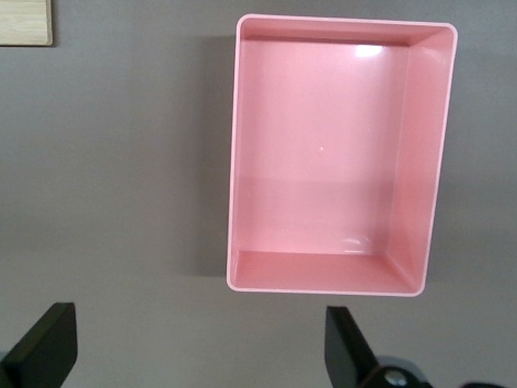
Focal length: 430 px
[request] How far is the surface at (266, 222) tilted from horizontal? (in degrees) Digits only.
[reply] 1
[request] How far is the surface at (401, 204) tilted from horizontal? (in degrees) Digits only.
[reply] 87
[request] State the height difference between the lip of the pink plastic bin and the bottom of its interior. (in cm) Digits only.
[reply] 10
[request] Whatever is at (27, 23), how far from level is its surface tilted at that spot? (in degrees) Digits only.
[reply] 4
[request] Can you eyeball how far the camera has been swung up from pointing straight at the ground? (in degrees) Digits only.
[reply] 15
